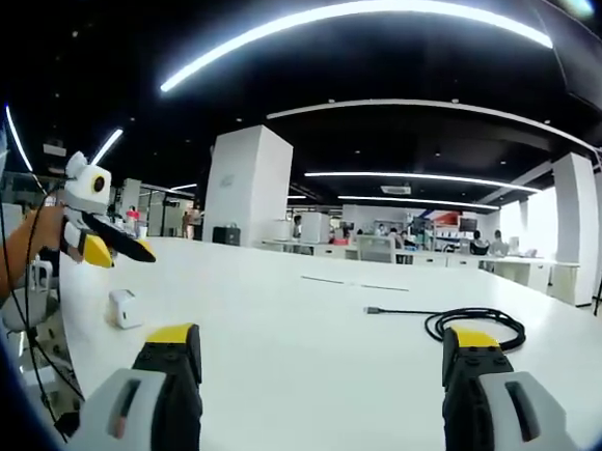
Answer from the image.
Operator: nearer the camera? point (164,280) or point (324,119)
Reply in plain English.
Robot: Point (164,280), I think.
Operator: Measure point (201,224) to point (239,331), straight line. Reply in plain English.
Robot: Roughly 398 centimetres in a straight line.
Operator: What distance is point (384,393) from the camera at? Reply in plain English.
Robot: It's 13 centimetres away.
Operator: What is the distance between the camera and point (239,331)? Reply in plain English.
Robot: Close to 24 centimetres.
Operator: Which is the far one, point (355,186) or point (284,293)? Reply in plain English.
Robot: Point (355,186) sits farther back.
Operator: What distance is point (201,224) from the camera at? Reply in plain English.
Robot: 381 centimetres or so.
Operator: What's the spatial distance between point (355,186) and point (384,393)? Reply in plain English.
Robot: ~534 centimetres
